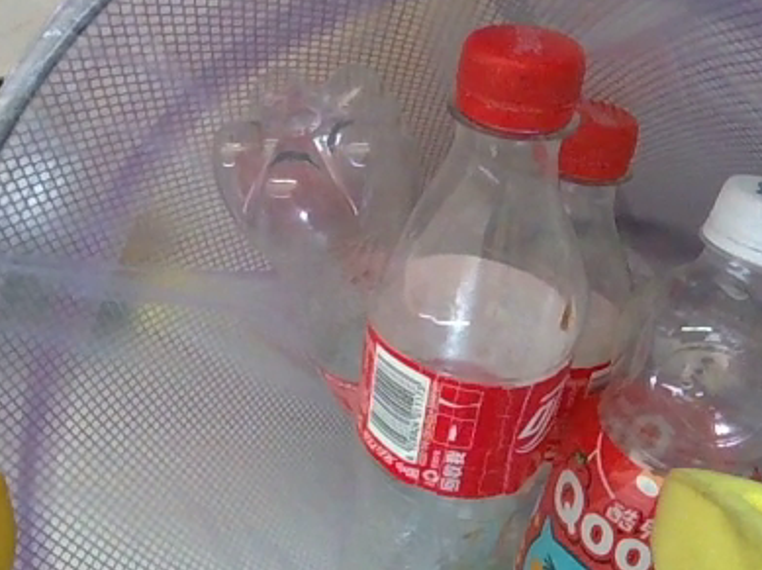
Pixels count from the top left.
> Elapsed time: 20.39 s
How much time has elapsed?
20.39 seconds
> Compute the distance from the fingertips to the bin seen at 93,353. I need it in centimeters. Number only.
17.7
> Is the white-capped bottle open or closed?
It is closed, with its cap on.
> Quick one: lateral offset from the jaws to the white-capped bottle seen at 729,353? I need it in centimeters. Number only. Use signs: + is left.
-11.1
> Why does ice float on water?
Ice floats because it is less dense than liquid water.
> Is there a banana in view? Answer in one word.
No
> does the gripper need to shift left to line up with the red-capped bottle seen at 473,353
nope
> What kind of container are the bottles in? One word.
Basket
> How far must the jaws travel forward to reach the level of the white-capped bottle seen at 729,353? I need it in centimeters. Number only.
10.9
